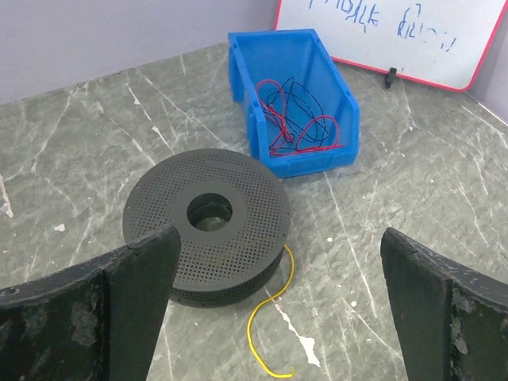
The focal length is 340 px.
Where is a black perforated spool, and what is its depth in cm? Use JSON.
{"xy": [209, 190], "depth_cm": 43.6}
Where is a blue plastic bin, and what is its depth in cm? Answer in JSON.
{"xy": [279, 55], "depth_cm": 59.6}
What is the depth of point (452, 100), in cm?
72.2
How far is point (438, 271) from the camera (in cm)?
9.4
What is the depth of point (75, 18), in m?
0.534
